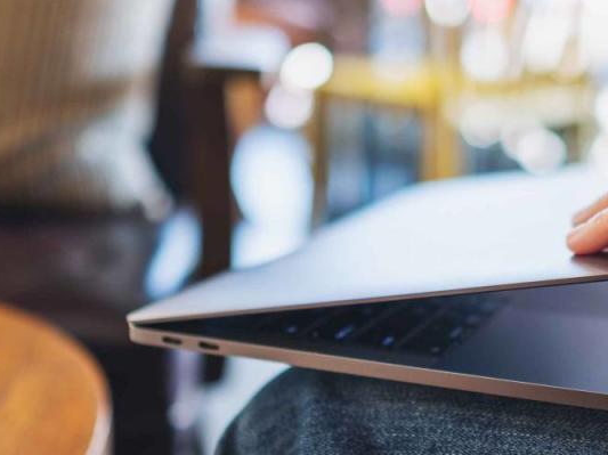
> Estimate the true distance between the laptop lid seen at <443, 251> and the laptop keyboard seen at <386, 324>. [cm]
Roughly 4.2 cm
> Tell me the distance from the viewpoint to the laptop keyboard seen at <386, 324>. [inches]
Roughly 16.7 in
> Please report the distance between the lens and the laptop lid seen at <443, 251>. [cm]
Roughly 45.1 cm
